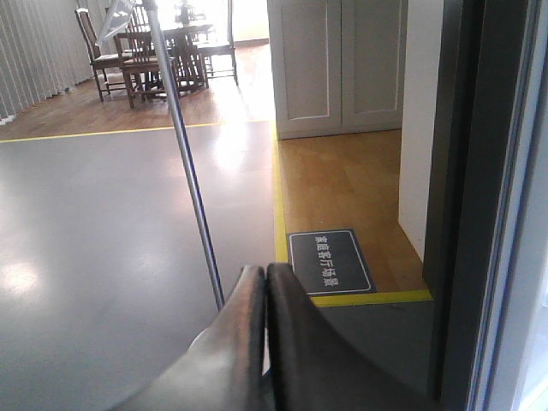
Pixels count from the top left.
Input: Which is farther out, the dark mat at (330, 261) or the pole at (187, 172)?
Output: The dark mat
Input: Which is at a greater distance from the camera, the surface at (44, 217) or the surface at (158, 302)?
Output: The surface at (44, 217)
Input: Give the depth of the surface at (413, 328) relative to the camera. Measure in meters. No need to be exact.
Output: ~1.3 m
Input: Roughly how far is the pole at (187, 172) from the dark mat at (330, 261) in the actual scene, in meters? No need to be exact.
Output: ~0.9 m
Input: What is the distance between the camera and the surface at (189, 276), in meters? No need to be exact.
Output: ~1.7 m
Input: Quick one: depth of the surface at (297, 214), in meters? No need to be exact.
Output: ~2.1 m
